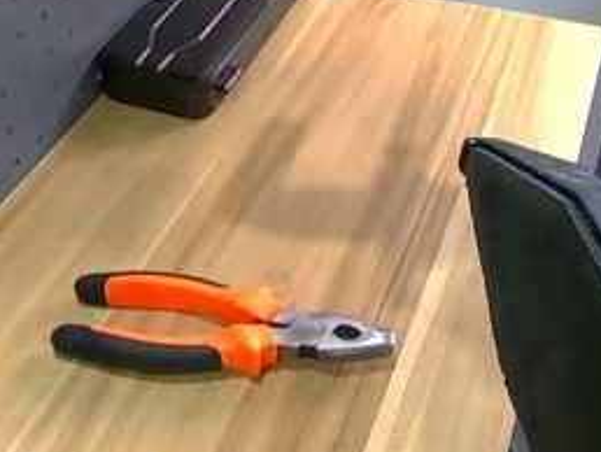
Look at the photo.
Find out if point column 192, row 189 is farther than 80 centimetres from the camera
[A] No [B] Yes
[A] No
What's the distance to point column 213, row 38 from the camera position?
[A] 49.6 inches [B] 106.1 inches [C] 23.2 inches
[C] 23.2 inches
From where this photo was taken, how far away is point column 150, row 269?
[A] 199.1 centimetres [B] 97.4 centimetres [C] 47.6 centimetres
[C] 47.6 centimetres
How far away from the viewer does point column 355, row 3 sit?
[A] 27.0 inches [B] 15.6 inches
[A] 27.0 inches
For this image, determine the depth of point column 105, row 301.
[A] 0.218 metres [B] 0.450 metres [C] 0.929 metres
[B] 0.450 metres
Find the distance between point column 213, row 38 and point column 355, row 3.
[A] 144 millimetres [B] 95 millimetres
[A] 144 millimetres
